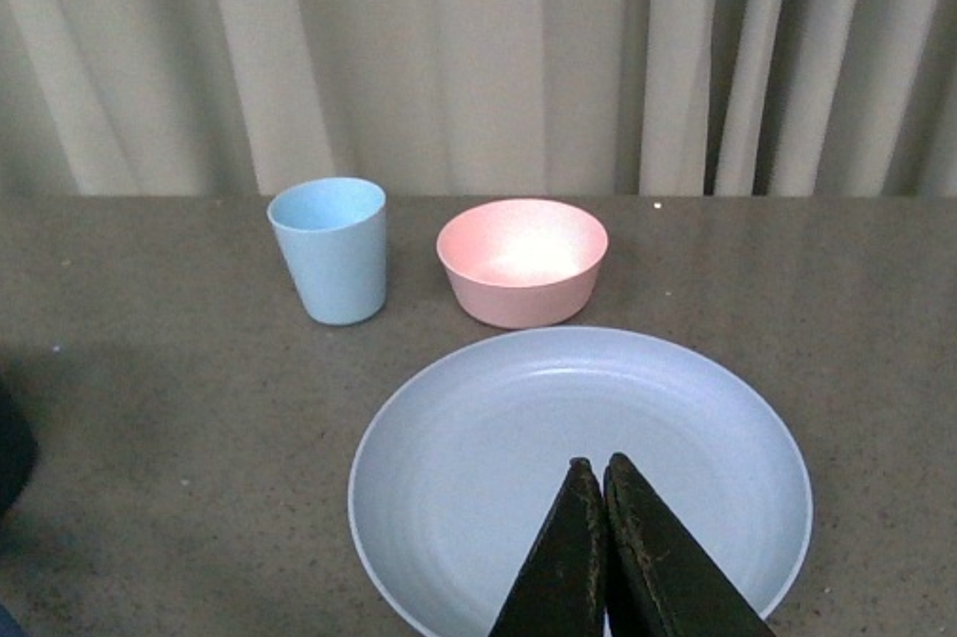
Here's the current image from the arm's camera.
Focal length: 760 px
Exceeds 0.14 m in width: the light blue cup?
no
How long do you think the light blue cup is?
Physically, the light blue cup is about 0.105 m in length.
checking depth order, the pale blue plate or the pink bowl nearer the camera?
Depth-wise, of the pale blue plate and the pink bowl, the nearer is the pale blue plate.
